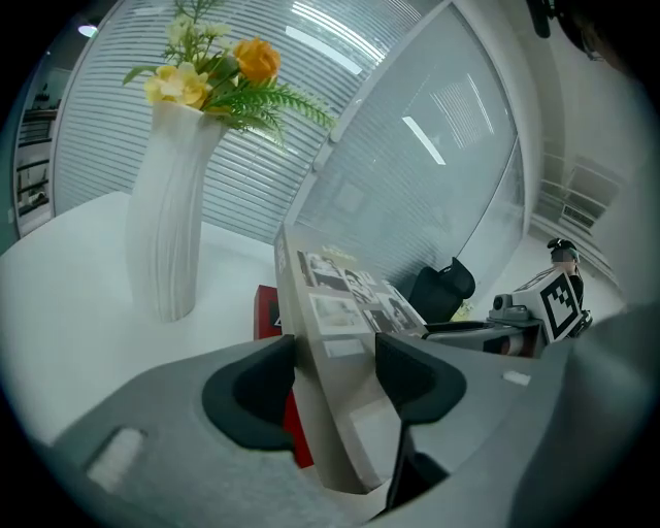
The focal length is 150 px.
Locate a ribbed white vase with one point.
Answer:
(169, 226)

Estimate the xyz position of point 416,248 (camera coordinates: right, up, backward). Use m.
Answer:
(0.435, 0.072, -0.742)

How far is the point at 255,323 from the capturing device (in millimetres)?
214

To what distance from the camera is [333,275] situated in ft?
0.448

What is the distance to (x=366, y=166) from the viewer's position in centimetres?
46.5

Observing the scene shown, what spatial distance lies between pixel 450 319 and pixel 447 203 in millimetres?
755

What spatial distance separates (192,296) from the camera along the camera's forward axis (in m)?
0.169

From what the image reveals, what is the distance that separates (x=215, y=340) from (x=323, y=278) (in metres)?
0.183

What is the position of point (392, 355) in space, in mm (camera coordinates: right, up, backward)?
(32, -50, -72)

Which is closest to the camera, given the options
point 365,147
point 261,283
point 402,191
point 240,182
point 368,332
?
point 368,332

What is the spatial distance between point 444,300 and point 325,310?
102.2 centimetres

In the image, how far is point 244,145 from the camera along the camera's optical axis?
326mm

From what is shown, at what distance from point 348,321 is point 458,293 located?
1.055 metres

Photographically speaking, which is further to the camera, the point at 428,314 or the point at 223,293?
the point at 428,314

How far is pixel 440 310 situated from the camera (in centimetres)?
83.2

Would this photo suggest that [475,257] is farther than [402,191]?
Yes

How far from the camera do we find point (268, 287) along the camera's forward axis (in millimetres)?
261

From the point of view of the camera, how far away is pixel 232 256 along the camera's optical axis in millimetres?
335
